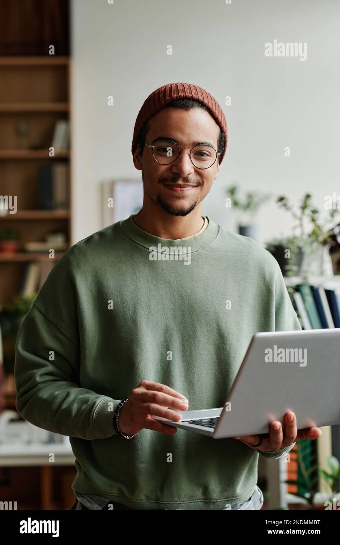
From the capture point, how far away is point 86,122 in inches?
145

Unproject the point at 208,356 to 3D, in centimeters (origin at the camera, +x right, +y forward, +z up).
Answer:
(7, 109, -16)

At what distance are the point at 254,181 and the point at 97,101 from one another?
114 centimetres

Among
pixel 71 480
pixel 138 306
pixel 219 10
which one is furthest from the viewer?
pixel 219 10

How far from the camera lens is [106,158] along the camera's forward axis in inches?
145

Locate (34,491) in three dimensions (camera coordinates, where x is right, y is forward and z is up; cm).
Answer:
(-74, 309, -120)

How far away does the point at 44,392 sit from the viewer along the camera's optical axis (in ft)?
3.44

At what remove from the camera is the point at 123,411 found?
963 millimetres

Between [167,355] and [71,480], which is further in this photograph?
[71,480]

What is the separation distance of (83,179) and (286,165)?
1323 millimetres

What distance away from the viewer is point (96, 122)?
145 inches

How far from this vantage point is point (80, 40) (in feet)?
12.0

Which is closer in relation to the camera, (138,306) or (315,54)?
(138,306)

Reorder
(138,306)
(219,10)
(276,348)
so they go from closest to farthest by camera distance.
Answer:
(276,348)
(138,306)
(219,10)

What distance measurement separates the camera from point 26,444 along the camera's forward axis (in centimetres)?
243

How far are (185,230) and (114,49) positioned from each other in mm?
2845

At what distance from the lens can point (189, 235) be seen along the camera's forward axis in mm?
1159

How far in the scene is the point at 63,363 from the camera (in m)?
1.11

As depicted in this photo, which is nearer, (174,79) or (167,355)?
(167,355)

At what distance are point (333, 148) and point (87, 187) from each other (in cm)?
160

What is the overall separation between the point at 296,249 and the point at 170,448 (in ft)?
4.77

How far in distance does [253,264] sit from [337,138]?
2.73 m

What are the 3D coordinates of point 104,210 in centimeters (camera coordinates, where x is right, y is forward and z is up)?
(-43, 371, 41)
